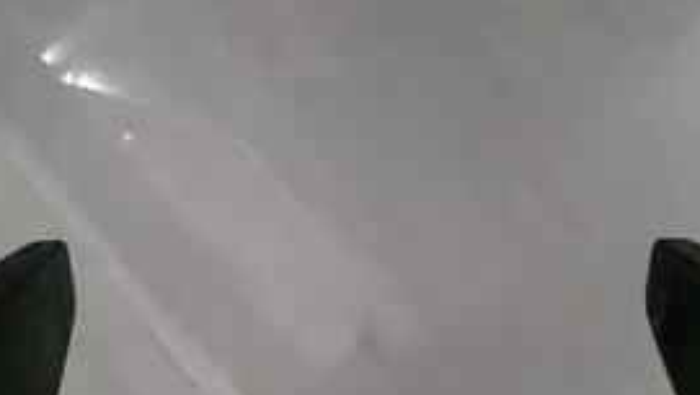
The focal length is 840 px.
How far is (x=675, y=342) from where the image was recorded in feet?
0.344

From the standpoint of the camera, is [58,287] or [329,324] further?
[329,324]

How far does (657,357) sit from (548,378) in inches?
1.30

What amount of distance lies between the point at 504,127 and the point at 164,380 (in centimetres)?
14.3

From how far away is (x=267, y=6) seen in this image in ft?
1.002

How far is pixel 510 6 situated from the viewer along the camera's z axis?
29.4 cm

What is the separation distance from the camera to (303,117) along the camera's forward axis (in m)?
0.296

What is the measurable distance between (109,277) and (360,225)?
91mm

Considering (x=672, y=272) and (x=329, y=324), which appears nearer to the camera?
(x=672, y=272)

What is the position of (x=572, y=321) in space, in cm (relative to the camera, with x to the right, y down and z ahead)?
(6.9, 3.8, 27.4)

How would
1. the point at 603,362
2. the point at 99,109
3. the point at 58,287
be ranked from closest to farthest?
the point at 58,287, the point at 603,362, the point at 99,109

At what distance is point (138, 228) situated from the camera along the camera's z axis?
297 millimetres

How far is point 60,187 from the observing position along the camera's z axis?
304 millimetres

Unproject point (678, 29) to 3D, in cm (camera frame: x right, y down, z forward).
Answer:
(10.9, -5.6, 28.5)

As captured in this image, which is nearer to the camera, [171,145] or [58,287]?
[58,287]

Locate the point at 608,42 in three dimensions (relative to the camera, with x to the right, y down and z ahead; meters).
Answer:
(0.086, -0.053, 0.287)

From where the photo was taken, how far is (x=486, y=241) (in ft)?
0.923

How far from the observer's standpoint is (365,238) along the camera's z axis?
28.6cm

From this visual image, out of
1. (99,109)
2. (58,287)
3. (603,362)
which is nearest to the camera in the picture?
(58,287)

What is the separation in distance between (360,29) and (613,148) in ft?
0.311

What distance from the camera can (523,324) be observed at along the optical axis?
27.5 centimetres

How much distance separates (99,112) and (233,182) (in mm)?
60

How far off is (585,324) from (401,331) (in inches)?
2.25
